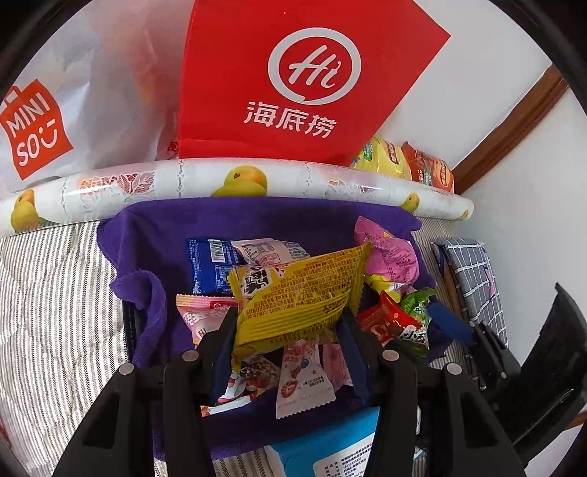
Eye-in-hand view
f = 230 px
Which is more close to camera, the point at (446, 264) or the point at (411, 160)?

The point at (446, 264).

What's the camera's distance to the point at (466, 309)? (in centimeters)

28.2cm.

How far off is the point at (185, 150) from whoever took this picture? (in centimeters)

20.6cm.

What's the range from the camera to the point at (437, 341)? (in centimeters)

22.1cm.

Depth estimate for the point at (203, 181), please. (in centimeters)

17.9cm.

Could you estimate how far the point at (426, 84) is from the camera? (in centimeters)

25.7cm.

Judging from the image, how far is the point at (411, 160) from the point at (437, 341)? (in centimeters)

35.6cm.

